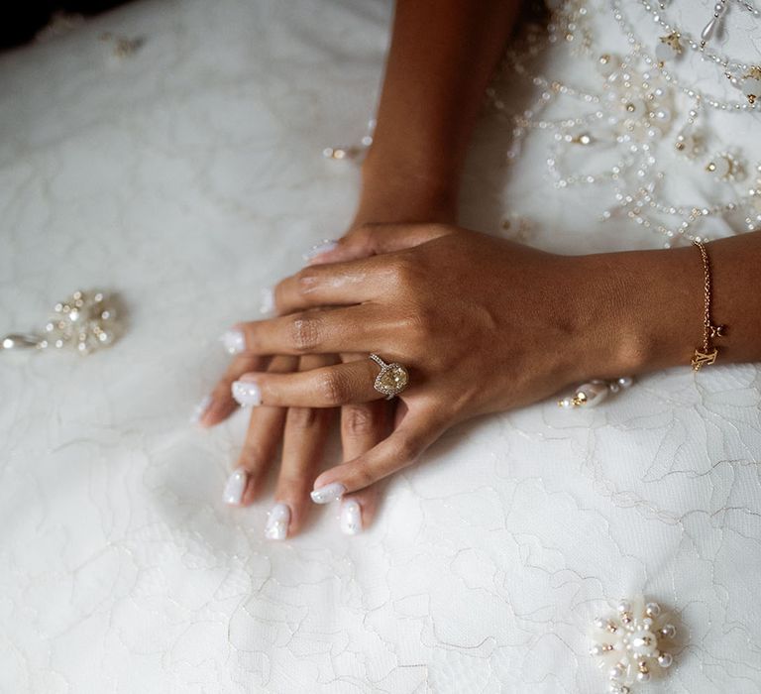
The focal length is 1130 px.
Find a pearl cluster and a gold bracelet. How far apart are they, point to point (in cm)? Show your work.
Pearl cluster: pixel (632, 643), depth ≈ 45.7 cm
Gold bracelet: pixel (706, 321), depth ≈ 52.7 cm
Gap across the image ≈ 14.1 cm
Depth gap = 52.7 - 45.7 = 7.0 cm
Total distance = sqrt(gap across the image^2 + depth gap^2) = sqrt(14.1^2 + 7.0^2) = 15.7 cm
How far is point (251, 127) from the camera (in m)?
0.637
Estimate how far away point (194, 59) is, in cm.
66.2
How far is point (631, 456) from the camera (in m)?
0.497
